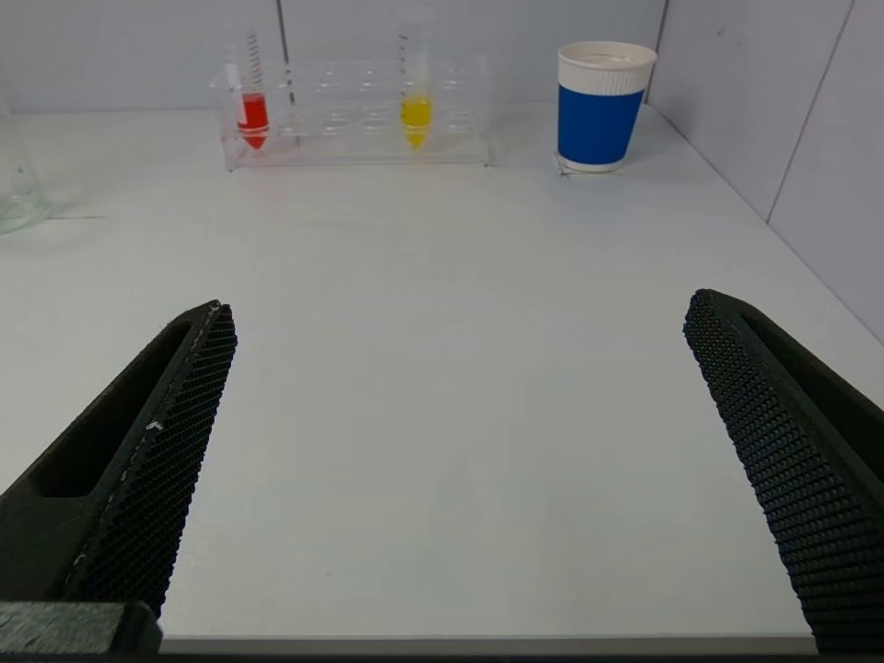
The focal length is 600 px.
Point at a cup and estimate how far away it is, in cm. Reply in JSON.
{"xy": [604, 67], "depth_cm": 45.4}
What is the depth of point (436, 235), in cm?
42.9
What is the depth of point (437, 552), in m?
0.228
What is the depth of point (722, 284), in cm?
37.4
